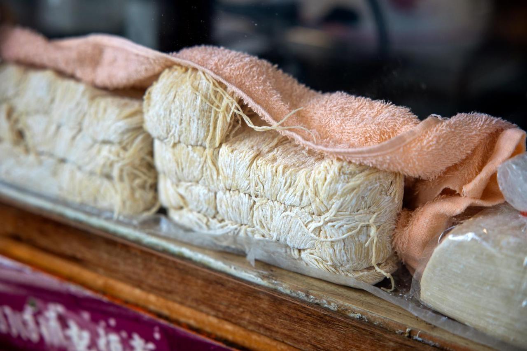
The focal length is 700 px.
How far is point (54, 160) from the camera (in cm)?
73.4
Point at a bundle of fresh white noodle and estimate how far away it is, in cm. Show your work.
Location: (265, 180)
Opposite edges: (143, 108), (396, 260)
Size in the image = √((396 - 143)² + (260 - 108)²) = 295 px
True size ≈ 25.5 cm
Distance from the camera = focal length × true size / size in the image = 700 × 25.5 / 295 = 60.5 cm
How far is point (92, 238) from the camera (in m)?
0.706
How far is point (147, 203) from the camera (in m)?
0.700
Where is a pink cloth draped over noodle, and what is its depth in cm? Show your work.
Location: (332, 118)
Opposite edges: (0, 30), (494, 181)
Size in the image = √((494 - 0)² + (181 - 30)²) = 517 px
True size ≈ 43.2 cm
Distance from the camera = focal length × true size / size in the image = 700 × 43.2 / 517 = 58.5 cm
